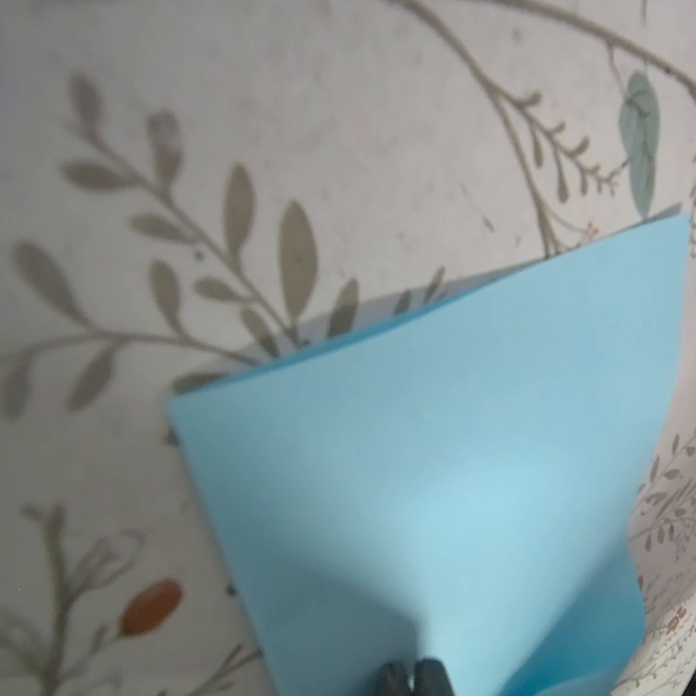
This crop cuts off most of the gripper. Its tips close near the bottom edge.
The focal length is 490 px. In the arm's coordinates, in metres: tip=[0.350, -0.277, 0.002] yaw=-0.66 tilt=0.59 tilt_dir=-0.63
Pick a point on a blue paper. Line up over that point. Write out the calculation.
Blue paper: at (416, 467)
Spot straight below the gripper: (400, 674)
Gap right in the picture ≈ 0.003 m
Gap up in the picture ≈ 0.045 m
Picture right, in the arm's axes = (cos(yaw), sin(yaw)) = (cos(-0.66), sin(-0.66)) = (0.790, -0.613)
Picture up, in the arm's axes = (-sin(yaw), cos(yaw)) = (0.613, 0.790)
Move = gap right · picture right + gap up · picture up = 0.003 · (0.790, -0.613) + 0.045 · (0.613, 0.790) = (0.030, 0.034) m
New position = tip + move = (0.350, -0.277) + (0.030, 0.034) = (0.380, -0.243) m
Distance to move = √(0.030² + 0.034²) = 0.045 m
Lined up already (within 0.02 m)? 0.045 ≥ 0.02, so no
